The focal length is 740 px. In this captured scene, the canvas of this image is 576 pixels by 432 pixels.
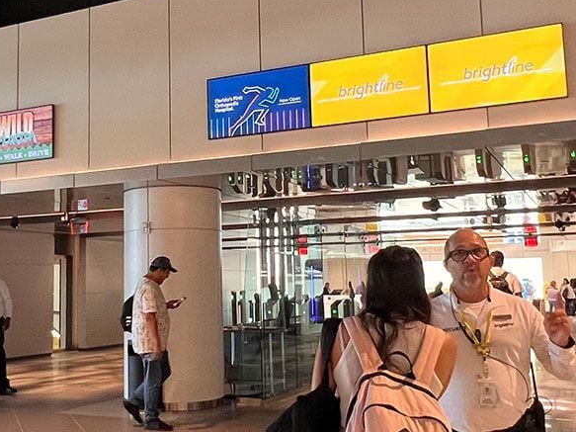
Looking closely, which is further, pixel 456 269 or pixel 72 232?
pixel 72 232

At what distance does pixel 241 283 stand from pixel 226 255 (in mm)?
525

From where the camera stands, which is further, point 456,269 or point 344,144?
point 344,144

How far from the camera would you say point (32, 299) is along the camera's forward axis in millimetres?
14394

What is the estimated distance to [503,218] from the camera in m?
14.0

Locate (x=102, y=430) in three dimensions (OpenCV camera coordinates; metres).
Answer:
(-1.92, 2.14, 7.31)

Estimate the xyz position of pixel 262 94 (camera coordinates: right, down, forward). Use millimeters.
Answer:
(-333, -1294, 7748)

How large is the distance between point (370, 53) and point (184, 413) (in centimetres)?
436

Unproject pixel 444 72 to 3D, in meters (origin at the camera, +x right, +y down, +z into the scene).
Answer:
(1.40, -1.36, 7.13)

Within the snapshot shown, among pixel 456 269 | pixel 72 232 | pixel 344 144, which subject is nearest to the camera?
pixel 456 269

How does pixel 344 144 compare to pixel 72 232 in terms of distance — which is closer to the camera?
pixel 344 144

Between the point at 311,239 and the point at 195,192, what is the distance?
558 cm

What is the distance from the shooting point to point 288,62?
7716mm

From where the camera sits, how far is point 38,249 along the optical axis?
14.5 meters

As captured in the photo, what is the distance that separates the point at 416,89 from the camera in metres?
7.21

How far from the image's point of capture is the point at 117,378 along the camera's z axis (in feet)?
37.7

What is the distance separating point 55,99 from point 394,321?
758 centimetres

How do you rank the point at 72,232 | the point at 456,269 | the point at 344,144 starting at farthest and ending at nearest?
the point at 72,232
the point at 344,144
the point at 456,269

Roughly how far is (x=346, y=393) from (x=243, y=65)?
624cm

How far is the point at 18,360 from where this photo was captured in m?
13.9

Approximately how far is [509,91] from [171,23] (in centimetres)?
368

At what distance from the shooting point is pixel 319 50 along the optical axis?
7610 mm

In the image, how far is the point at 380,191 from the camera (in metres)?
9.51
